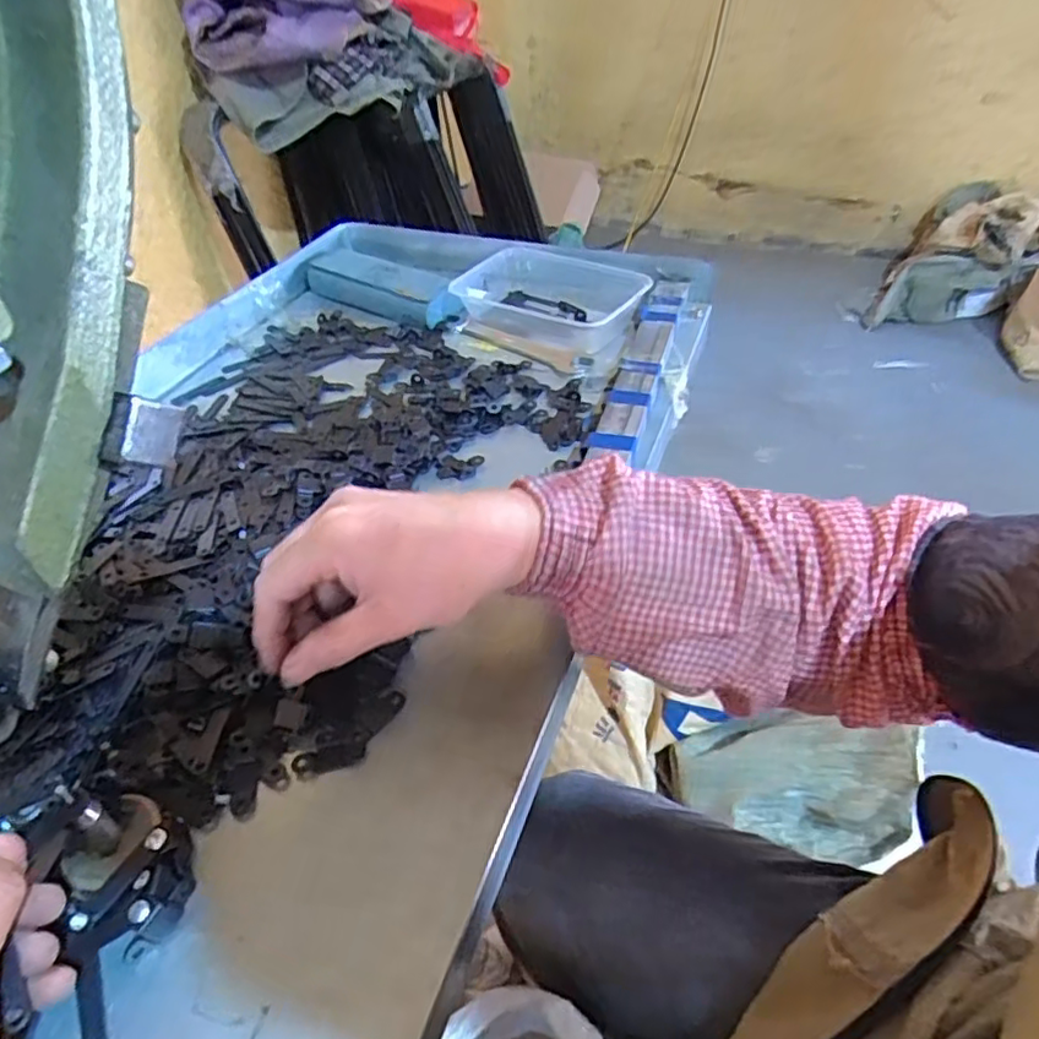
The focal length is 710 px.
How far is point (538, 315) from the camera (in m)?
0.623
